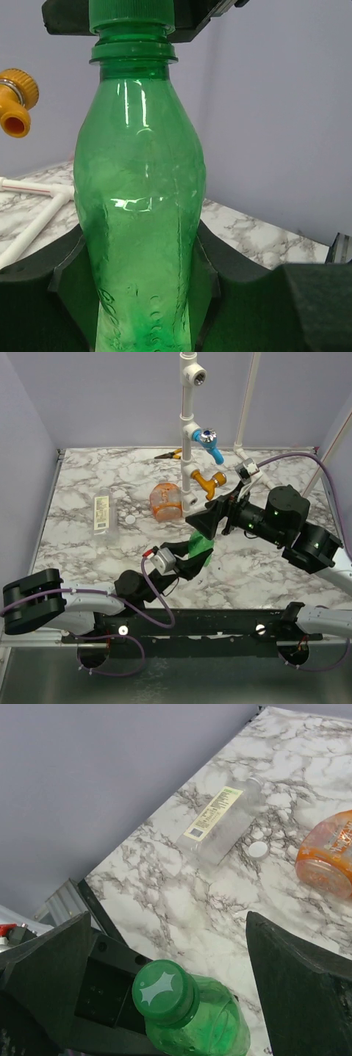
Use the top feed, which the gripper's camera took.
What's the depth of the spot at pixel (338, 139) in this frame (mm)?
603mm

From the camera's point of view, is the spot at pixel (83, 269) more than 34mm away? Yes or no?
Yes

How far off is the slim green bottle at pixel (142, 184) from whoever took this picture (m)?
0.091m

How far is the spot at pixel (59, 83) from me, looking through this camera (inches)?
30.2in

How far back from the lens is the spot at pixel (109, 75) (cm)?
9.4cm

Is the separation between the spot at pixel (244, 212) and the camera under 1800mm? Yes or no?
Yes

